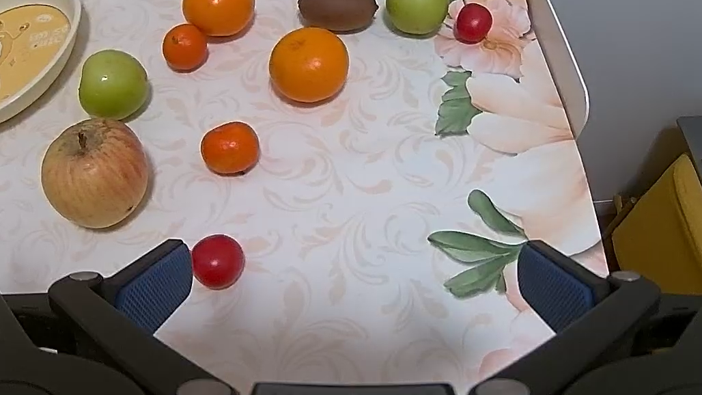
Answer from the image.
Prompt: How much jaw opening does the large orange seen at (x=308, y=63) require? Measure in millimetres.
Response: I'd say 58 millimetres.

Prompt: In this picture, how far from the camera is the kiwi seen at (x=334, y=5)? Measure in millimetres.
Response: Depth: 412 millimetres.

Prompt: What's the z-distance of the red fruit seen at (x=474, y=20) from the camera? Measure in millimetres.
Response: About 415 millimetres.

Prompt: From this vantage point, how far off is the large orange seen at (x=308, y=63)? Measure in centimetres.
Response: That's 35.8 centimetres.

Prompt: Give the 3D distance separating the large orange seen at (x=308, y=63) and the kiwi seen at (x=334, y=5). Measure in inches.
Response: The distance is about 3.1 inches.

